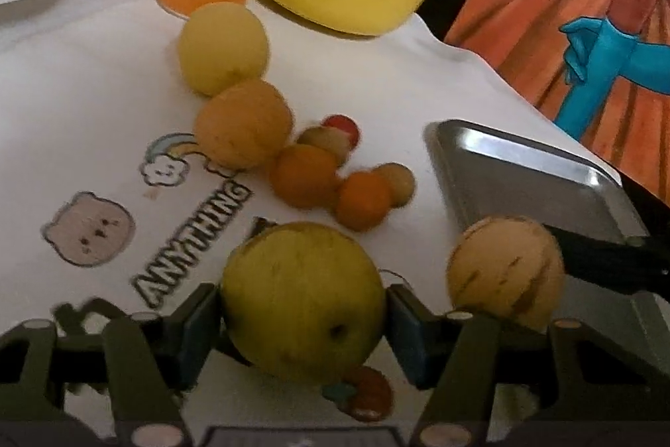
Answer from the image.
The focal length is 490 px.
1. Width of the yellow-green fruit at (302, 294) please.
It measures about 4.8 centimetres.
2. Does the yellow-green fruit at (302, 294) or the yellow round fruit at (504, 267) sit farther from the camera?
Farther: the yellow round fruit
3. Please give distance of the yellow round fruit at (504, 267) from the yellow-green fruit at (302, 294).
8.4 centimetres or so.
